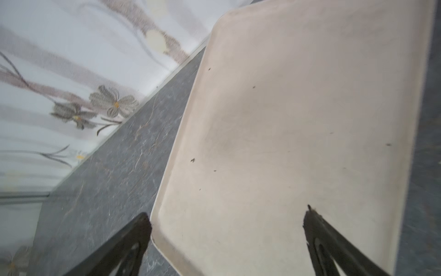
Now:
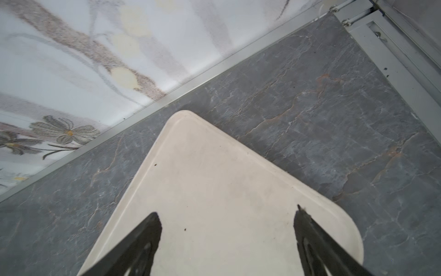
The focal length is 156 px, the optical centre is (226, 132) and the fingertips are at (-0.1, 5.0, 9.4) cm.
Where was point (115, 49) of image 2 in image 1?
[149, 10]
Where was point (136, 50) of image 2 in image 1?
[164, 10]
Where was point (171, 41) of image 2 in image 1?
out of view
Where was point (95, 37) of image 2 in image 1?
[134, 1]
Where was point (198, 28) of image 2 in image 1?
out of view
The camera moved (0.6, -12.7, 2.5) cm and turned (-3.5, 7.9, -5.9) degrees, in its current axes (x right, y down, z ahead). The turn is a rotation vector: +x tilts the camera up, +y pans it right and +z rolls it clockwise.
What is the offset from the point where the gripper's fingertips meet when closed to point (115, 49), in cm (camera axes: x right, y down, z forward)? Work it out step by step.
In image 1: (149, 10)
Lens distortion: small, but non-square pixels can throw off triangulation
Depth by eye: about 22.7 cm
Right of the camera: about -16.2 cm
Down from the camera: about -11.4 cm
Offset = (right, down, depth) - fingertips = (-16.2, -11.4, 22.7) - (-0.1, 5.0, 9.4) = (-16.1, -16.4, 13.3) cm
Between the fingers? no
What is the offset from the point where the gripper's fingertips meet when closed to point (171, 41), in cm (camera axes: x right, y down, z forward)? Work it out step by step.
In image 1: out of view, so can't triangulate
Depth by eye: about 23.8 cm
Right of the camera: about -8.4 cm
Down from the camera: about -13.0 cm
Offset = (right, down, depth) - fingertips = (-8.4, -13.0, 23.8) - (-0.1, 5.0, 9.4) = (-8.3, -18.0, 14.4) cm
Between the fingers? no
